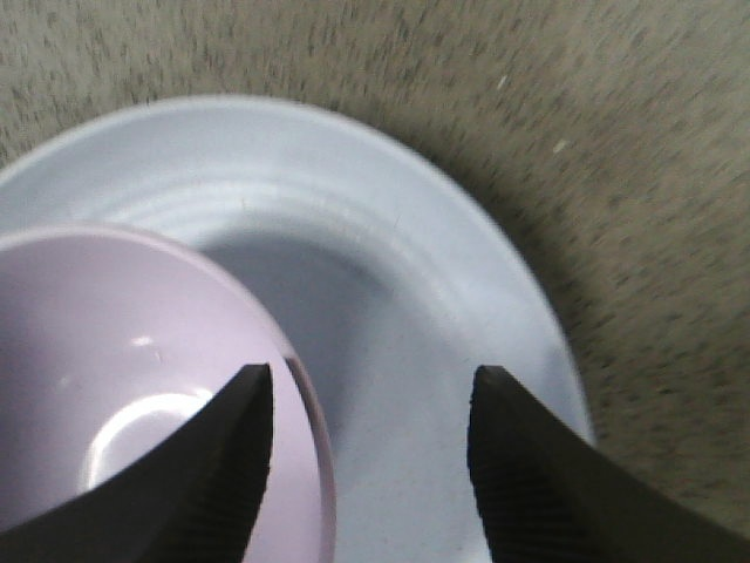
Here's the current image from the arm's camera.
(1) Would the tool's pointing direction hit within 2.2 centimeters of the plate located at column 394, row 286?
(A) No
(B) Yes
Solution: B
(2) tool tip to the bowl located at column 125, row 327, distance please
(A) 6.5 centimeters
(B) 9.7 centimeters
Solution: B
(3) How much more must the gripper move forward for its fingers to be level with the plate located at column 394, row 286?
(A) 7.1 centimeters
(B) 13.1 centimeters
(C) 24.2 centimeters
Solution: A
